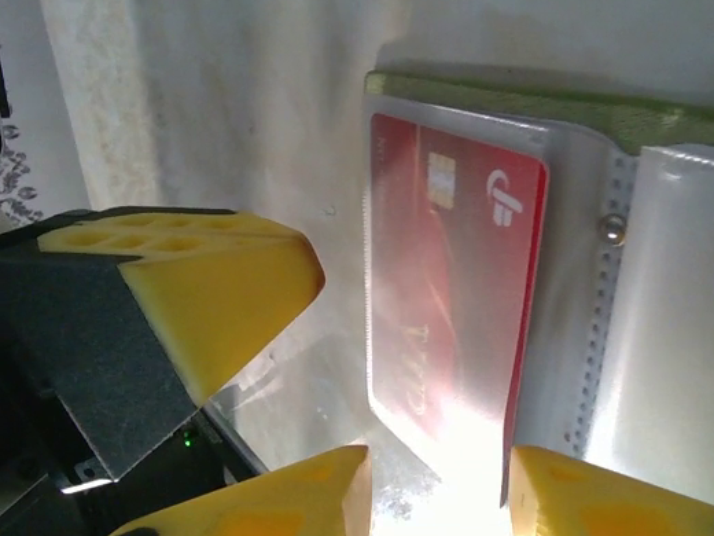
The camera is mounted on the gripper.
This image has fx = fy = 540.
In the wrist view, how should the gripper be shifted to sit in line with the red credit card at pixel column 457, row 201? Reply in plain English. 0.1 inches to the right and 1.4 inches up.
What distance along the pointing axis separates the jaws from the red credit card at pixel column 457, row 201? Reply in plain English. Estimated 1.5 inches.
